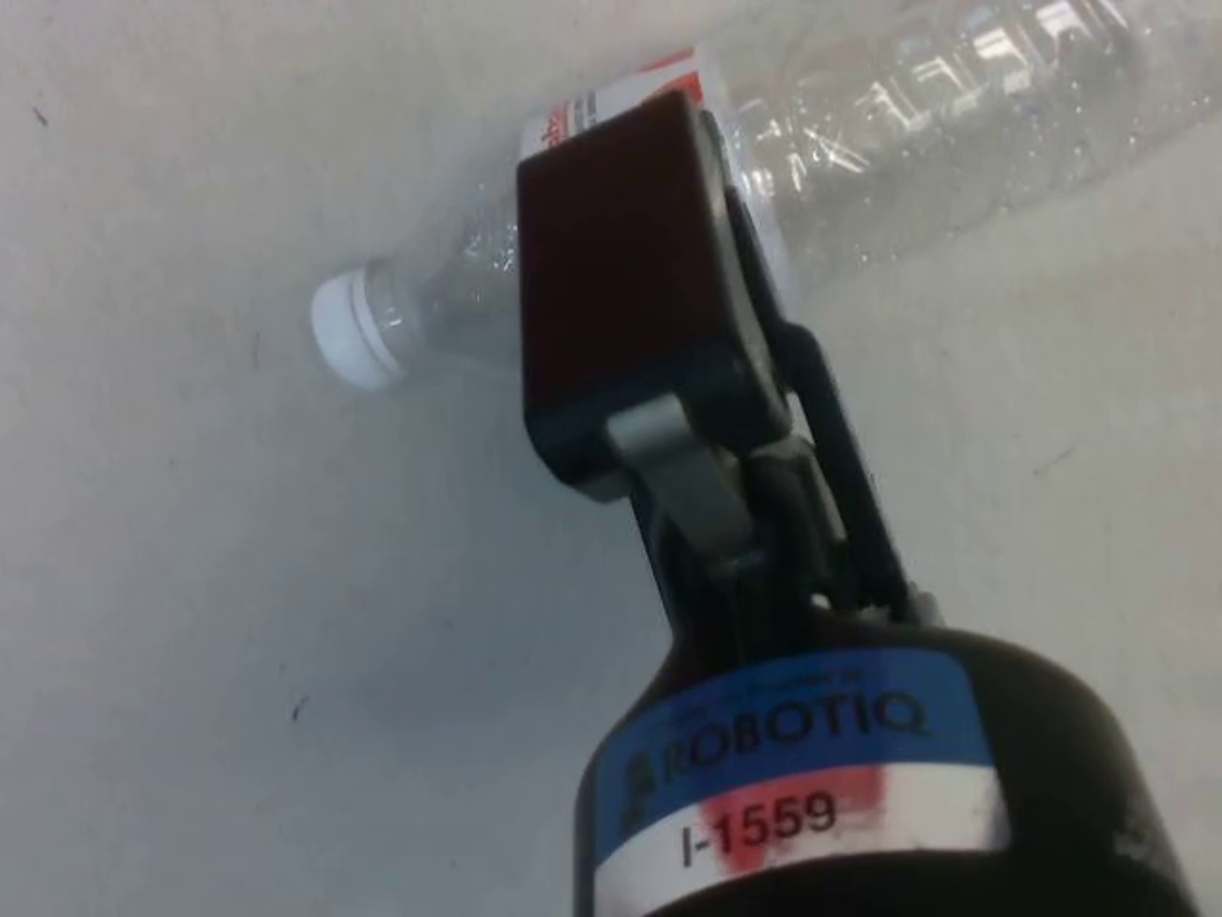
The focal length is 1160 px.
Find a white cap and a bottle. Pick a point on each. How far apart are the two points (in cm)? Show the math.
White cap: at (354, 348), depth ≈ 30.4 cm
Bottle: at (884, 125), depth ≈ 25.2 cm
Offset across the image ≈ 13.3 cm
Depth offset = 30.4 - 25.2 = 5.2 cm
Straight-line distance = sqrt(offset across the image^2 + depth offset^2) = sqrt(13.3^2 + 5.2^2) = 14.3 cm
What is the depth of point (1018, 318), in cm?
35.5
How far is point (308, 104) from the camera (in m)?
0.306
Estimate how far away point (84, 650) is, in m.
0.442
